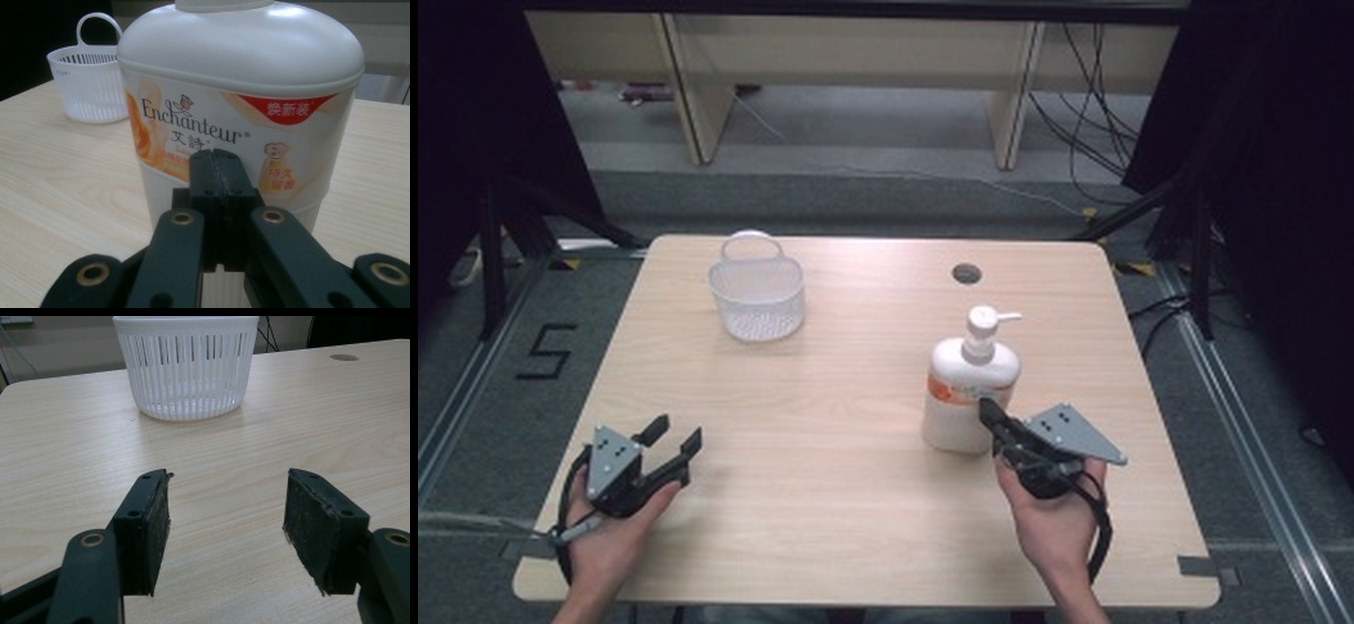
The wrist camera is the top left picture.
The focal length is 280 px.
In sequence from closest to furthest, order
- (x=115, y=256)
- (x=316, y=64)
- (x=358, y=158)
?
1. (x=316, y=64)
2. (x=115, y=256)
3. (x=358, y=158)

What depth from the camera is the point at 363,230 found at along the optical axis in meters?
0.255

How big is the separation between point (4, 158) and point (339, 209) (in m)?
0.399

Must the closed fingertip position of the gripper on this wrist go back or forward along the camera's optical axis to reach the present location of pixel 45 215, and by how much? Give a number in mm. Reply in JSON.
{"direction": "forward", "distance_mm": 148}

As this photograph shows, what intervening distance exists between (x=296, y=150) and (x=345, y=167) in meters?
0.267

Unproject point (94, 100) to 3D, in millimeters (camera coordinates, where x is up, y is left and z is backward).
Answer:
(77, 160, -391)

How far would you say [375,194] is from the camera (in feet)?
0.961

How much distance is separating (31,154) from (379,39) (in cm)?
157.4

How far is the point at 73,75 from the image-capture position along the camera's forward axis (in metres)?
0.371

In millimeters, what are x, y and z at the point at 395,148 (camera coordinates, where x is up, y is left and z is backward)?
(7, -236, -361)

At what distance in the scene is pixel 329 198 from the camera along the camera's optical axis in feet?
0.943

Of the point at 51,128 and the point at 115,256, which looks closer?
the point at 115,256

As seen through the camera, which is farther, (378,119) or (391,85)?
(391,85)

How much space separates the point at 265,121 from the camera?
0.284 ft

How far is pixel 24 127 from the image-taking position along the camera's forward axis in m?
0.415

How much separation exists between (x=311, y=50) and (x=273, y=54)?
0.010 metres

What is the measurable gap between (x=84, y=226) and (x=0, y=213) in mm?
94

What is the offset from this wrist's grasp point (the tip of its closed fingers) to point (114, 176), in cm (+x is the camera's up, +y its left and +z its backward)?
(-1.9, 10.4, -19.8)

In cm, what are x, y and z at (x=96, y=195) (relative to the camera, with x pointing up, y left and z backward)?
(-4.4, 11.4, -28.5)

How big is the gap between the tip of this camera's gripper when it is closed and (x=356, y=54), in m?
0.063

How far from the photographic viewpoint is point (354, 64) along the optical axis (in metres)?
0.082

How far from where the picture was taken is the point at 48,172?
31.8 centimetres

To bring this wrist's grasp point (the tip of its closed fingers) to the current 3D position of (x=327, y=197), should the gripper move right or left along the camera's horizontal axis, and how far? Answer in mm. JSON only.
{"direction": "right", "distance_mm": 121}

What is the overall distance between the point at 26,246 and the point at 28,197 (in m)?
0.069

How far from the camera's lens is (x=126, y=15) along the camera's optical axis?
5.655 ft

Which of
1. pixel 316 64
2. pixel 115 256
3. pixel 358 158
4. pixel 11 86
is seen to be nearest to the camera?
pixel 316 64

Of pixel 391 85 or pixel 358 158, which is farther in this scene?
pixel 391 85
